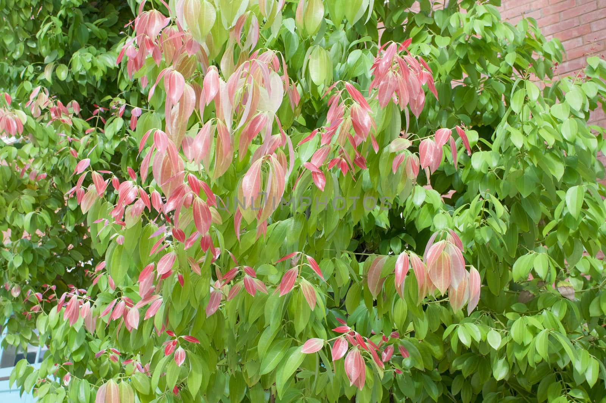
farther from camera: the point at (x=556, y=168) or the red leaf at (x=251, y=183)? the point at (x=556, y=168)
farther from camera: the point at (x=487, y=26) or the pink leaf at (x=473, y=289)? the point at (x=487, y=26)
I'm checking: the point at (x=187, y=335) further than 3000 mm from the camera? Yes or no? no
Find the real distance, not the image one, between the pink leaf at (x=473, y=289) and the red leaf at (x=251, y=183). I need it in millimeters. 592 mm
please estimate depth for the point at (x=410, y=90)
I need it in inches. 80.5 in
